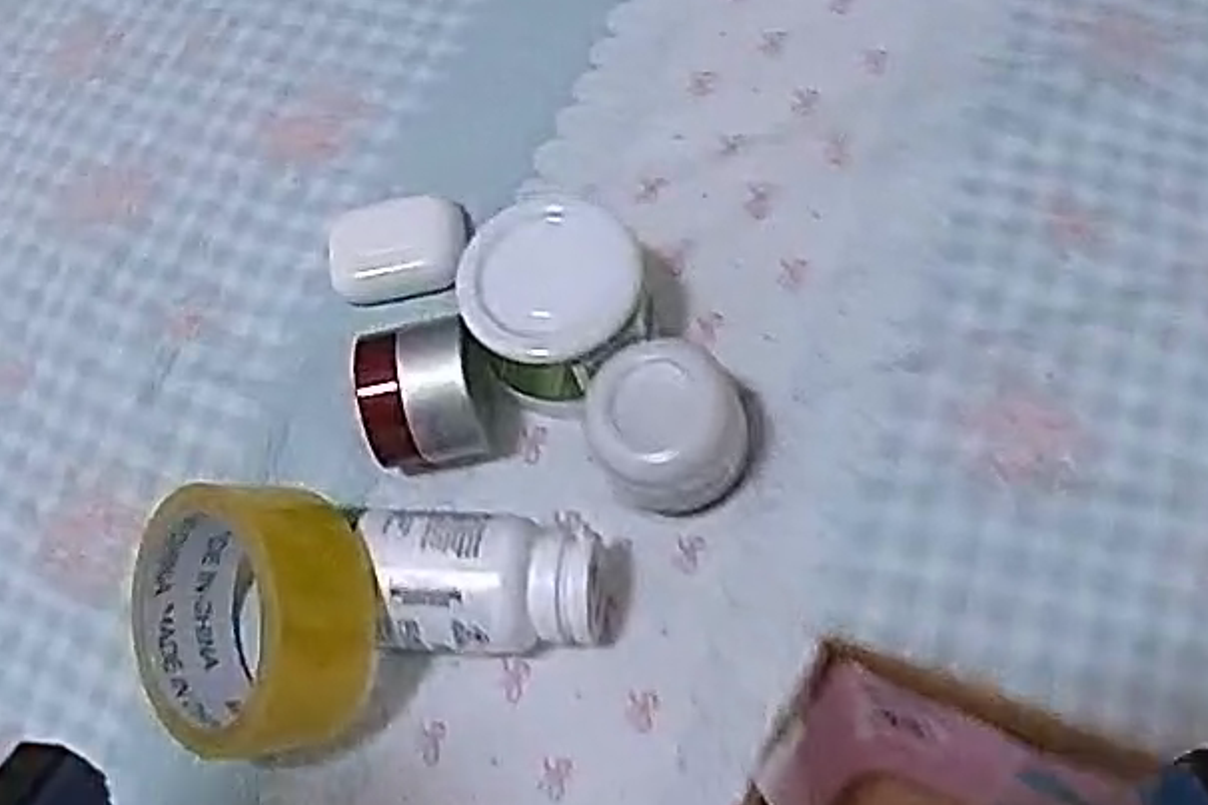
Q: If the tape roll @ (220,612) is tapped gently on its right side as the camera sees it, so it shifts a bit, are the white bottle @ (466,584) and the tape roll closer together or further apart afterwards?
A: further apart
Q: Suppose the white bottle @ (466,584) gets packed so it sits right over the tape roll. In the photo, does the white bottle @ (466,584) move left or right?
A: left
